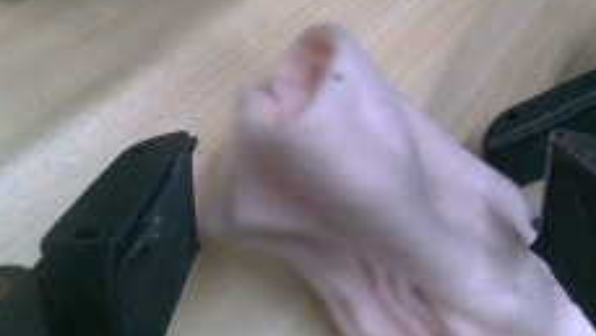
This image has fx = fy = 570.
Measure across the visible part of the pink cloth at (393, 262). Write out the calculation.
True size ≈ 4.6 cm
Opposite edges: (338, 324), (483, 164)
Apparent size = √((483 - 338)² + (324 - 164)²) = 216 px
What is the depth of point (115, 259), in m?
0.062
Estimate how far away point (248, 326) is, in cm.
11.6
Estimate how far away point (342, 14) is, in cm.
15.5
